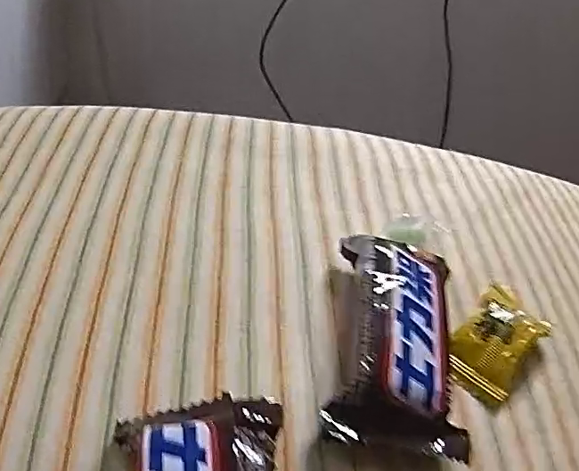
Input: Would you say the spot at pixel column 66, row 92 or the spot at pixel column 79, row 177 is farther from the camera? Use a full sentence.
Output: Between the spot at pixel column 66, row 92 and the spot at pixel column 79, row 177, the one lying at greater depth is the spot at pixel column 66, row 92.
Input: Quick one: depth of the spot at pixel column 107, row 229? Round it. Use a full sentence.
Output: Along the camera's viewing axis, the spot at pixel column 107, row 229 is 18 cm out.
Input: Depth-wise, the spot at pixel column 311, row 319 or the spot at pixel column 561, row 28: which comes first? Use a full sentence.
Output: Between the spot at pixel column 561, row 28 and the spot at pixel column 311, row 319, the nearer to the camera turns out to be the spot at pixel column 311, row 319.
